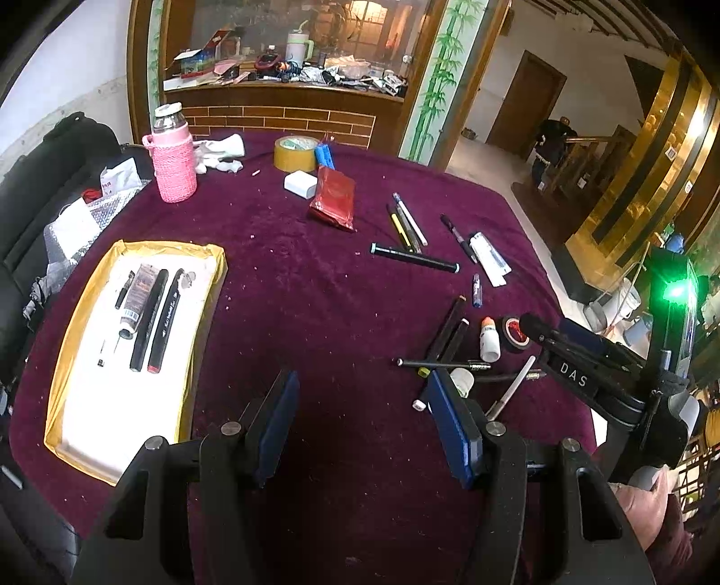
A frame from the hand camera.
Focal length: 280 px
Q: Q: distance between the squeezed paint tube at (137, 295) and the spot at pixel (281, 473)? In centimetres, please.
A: Around 26.9 cm, point to point.
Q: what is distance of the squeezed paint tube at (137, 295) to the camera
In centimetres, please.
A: Its depth is about 26.2 cm.
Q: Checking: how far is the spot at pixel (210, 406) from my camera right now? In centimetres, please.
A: I'd estimate 23.4 cm.
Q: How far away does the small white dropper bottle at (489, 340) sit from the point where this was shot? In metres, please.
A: 0.329 m.
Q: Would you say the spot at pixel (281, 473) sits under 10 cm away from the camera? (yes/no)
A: no
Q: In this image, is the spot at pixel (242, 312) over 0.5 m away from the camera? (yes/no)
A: no
